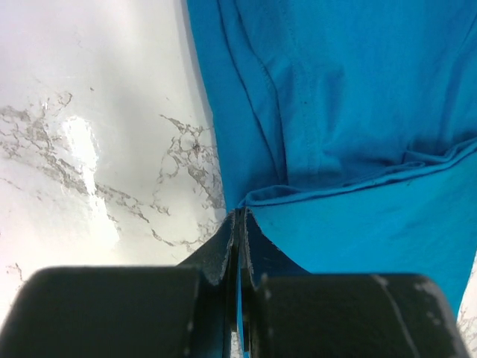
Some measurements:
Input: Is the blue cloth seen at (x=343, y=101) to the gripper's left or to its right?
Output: Right.
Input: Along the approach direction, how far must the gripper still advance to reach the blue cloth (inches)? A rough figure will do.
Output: 2 inches.
